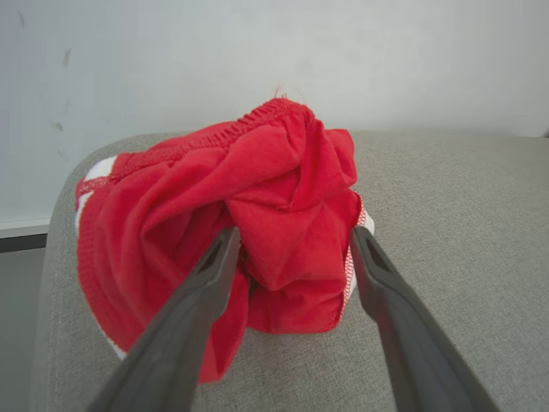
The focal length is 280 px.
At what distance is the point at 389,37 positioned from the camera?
0.391 m

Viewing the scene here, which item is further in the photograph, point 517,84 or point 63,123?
point 517,84

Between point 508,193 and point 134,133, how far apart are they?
48.1cm

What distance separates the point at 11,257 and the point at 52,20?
0.398 meters

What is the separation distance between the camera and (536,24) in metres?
0.405

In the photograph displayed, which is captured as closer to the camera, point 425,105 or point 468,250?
point 468,250

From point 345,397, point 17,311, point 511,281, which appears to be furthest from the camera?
point 17,311

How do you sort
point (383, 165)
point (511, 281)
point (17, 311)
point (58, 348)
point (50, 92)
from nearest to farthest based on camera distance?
point (58, 348)
point (511, 281)
point (383, 165)
point (50, 92)
point (17, 311)

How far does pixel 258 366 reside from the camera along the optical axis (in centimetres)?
13.5

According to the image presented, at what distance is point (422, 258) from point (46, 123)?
0.469 metres

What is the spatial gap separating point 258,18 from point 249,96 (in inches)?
3.89

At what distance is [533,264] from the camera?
200 millimetres

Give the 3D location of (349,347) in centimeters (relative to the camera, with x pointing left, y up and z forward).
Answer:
(-4.1, -7.8, 14.2)

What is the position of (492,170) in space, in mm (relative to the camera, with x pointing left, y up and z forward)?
(-258, 44, 301)

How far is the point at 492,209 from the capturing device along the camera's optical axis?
9.53 inches

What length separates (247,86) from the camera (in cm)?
40.6

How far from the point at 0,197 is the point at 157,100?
0.294 meters

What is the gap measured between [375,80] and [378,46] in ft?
0.166

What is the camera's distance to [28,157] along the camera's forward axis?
1.342 ft

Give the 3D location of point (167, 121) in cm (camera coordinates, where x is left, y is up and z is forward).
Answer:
(15.1, 12.0, 41.8)

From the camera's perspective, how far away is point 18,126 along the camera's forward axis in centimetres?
37.6

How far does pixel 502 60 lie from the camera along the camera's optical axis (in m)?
0.446

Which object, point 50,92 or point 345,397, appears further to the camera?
point 50,92
